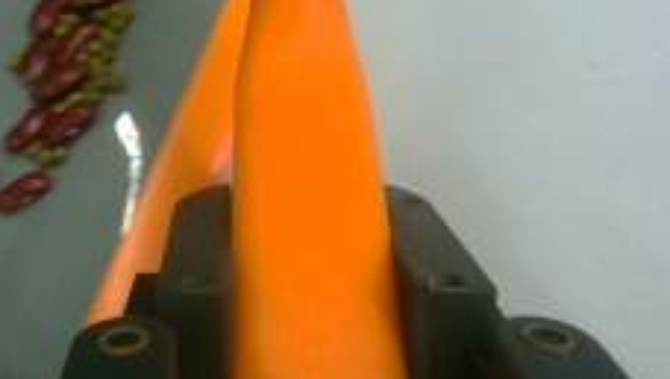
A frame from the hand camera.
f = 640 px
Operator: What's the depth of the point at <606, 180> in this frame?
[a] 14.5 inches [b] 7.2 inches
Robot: [b] 7.2 inches
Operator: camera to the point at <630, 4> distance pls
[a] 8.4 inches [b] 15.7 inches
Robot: [a] 8.4 inches
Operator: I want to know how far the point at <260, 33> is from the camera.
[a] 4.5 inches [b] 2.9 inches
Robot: [a] 4.5 inches
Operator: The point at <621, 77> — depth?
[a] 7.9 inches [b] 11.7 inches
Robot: [a] 7.9 inches
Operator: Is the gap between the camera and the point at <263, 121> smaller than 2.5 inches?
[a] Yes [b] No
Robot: [b] No
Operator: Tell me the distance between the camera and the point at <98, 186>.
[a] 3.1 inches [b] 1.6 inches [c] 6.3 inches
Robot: [c] 6.3 inches
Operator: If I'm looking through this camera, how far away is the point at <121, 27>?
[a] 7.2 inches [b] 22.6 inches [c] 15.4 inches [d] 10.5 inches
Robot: [a] 7.2 inches
